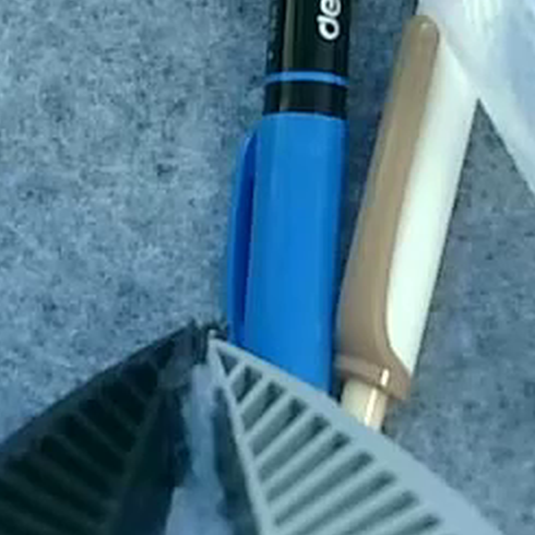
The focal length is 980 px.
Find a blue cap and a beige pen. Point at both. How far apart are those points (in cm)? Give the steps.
Blue cap: pixel (291, 206), depth ≈ 12.9 cm
Beige pen: pixel (402, 232), depth ≈ 12.7 cm
Gap across the image ≈ 1.5 cm
Depth gap = 12.9 − 12.7 = 0.2 cm
Total distance = √(gap across the image² + depth gap²) = √(1.5² + 0.2²) = 1.5 cm
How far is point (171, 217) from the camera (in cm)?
13.9
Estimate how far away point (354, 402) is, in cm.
12.8
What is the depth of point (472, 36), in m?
0.129
